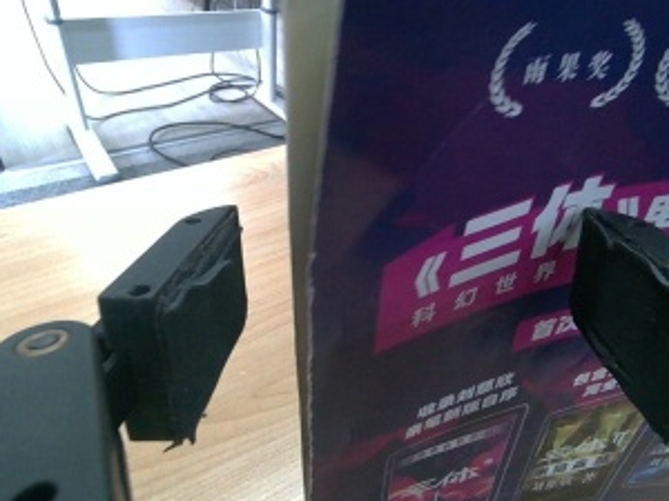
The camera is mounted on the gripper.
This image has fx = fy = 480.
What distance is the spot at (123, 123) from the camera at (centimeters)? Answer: That's 184.5 centimeters.
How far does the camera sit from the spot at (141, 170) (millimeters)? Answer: Close to 1607 millimeters.
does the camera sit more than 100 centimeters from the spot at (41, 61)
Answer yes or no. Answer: yes
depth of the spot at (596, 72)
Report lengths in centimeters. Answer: It's about 8.2 centimeters away.
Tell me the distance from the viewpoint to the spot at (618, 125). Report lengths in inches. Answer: It's roughly 3.5 inches from the lens.
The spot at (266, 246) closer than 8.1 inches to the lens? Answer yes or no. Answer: no
